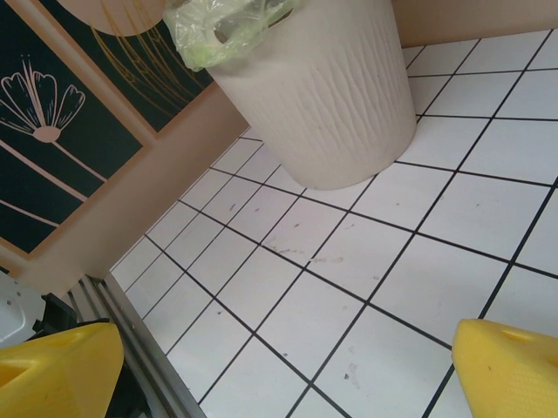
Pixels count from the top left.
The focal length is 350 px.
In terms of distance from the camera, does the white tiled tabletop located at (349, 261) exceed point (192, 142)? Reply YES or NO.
NO.
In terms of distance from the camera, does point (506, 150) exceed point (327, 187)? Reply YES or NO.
NO.
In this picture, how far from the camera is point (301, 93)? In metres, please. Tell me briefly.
Roughly 0.387 metres from the viewpoint.
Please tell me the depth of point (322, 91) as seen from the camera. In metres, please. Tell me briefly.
0.386 metres or so.
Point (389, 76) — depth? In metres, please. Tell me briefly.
I'd estimate 0.416 metres.
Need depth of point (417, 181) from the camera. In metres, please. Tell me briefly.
About 0.441 metres from the camera.
